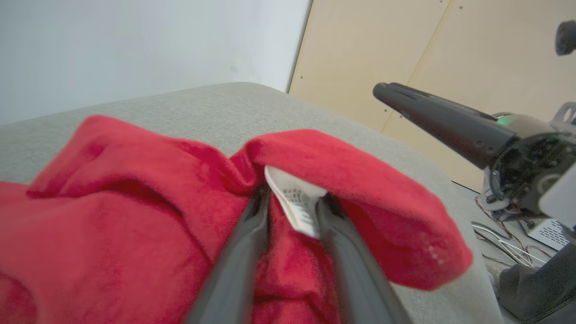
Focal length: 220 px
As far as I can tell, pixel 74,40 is 38.4cm from the camera.
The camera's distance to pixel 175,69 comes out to 59.7cm.
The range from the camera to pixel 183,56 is 60.0cm.
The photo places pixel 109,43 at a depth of 43.9cm.
